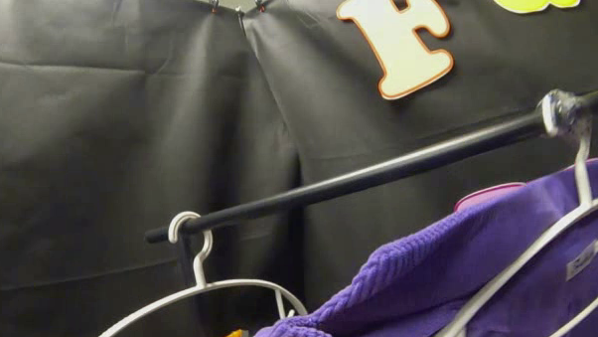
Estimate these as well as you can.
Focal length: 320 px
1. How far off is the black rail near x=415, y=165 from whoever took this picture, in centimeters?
about 21.7 centimeters
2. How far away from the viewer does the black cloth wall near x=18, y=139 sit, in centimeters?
about 30.7 centimeters
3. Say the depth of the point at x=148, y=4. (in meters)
about 0.568 meters
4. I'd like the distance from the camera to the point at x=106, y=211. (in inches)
about 15.0 inches
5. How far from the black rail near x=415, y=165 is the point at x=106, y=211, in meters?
about 0.394 meters
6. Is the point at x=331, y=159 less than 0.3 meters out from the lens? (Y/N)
N
